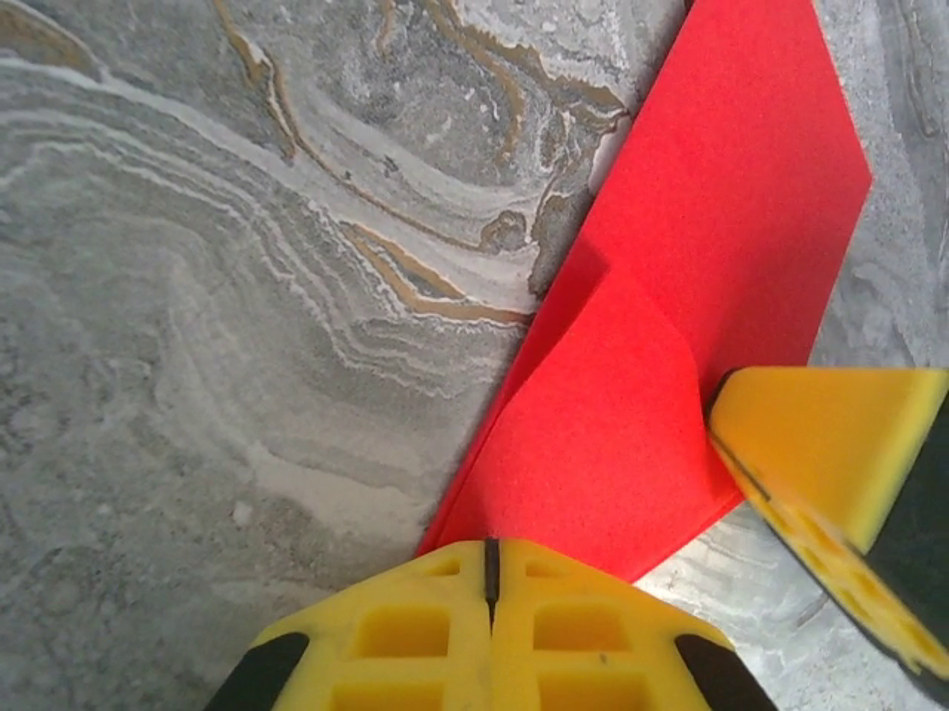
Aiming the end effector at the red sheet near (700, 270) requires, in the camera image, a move up.
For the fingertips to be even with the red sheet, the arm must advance 54 millimeters.
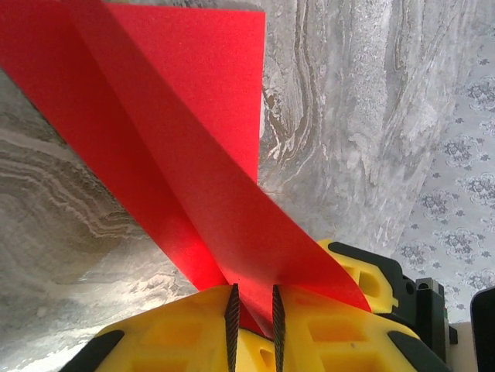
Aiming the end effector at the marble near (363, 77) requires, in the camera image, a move up.
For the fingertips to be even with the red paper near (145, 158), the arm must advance 9 millimeters.
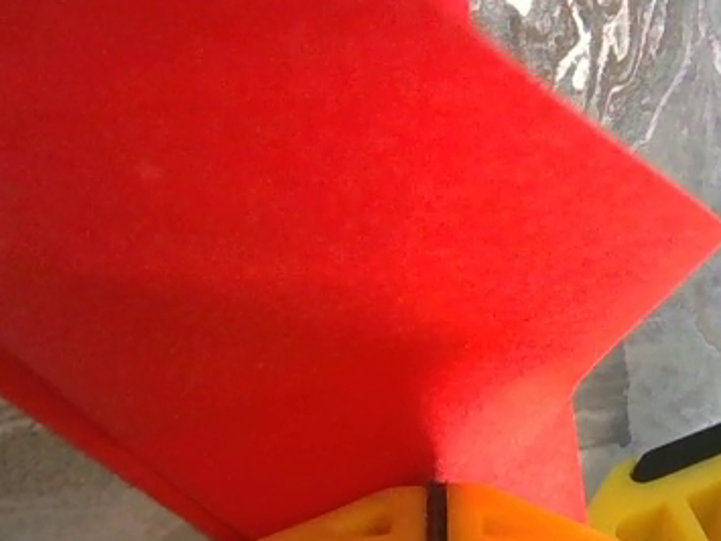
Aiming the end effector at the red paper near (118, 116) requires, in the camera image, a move up.
